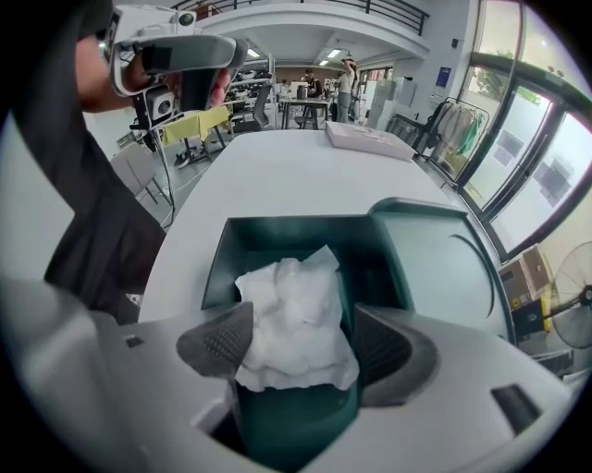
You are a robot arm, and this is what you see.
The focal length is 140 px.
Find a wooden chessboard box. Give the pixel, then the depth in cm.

wooden chessboard box not visible

Do you have the box in sight? Answer yes or no.

yes

Depth ordering question: the spot at pixel <369, 128> in front of the spot at pixel <220, 211> relative to the camera? Answer yes or no.

no

Give me the depth of the spot at pixel <222, 168>. (Unit: cm) Roughly is fine.

27

